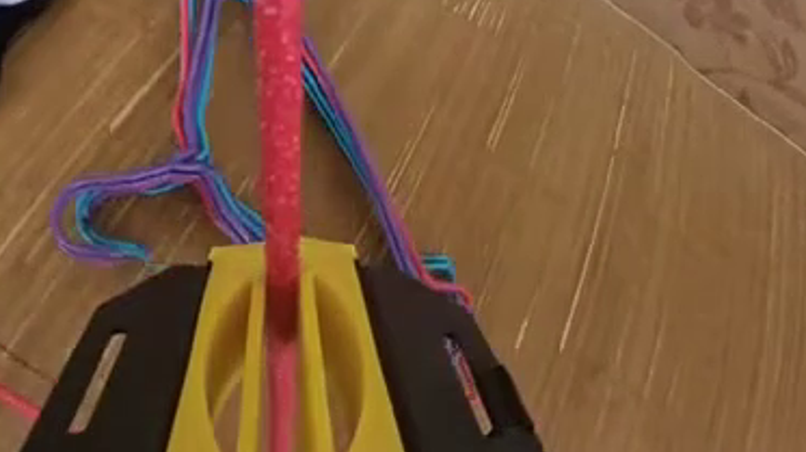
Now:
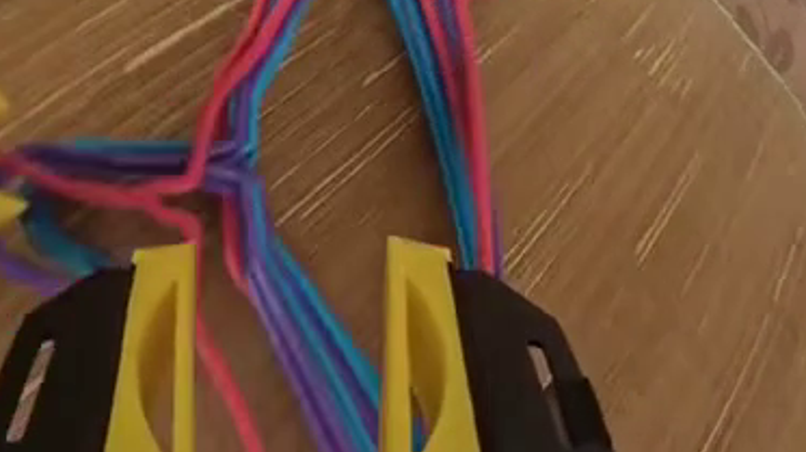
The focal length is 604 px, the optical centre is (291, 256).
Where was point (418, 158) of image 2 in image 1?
[315, 128]
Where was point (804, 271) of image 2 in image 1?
[640, 121]
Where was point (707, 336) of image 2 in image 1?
[563, 186]
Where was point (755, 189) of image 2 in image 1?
[578, 74]
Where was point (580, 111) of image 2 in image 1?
[420, 63]
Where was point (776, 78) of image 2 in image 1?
out of view
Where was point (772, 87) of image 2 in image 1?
out of view
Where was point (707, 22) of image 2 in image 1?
out of view
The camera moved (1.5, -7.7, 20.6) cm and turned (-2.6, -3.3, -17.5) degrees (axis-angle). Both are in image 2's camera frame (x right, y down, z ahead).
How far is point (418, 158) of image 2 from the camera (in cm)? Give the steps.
Match in image 1: (315, 128)
Lens distortion: small
Corrected for the turn = (315, 128) rotated by (2.6, 3.3, 17.5) degrees = (392, 117)
Parallax in y = 117 - 158 = -41 px
Pixels from centre = 117 - 256 = -139 px
Depth = (focal length · move down - pixels from centre · move ahead) / parallax = (604 · (-7.7) - (-139) · 20.6) / (-41) = (-4650.8 - (-2863.4)) / (-41) = -1787.4 / (-41) = 43.6 cm
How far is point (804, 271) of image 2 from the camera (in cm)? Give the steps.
Match in image 1: (640, 121)
Lens distortion: too large to triangulate
Depth by eye ≈ 51.9 cm
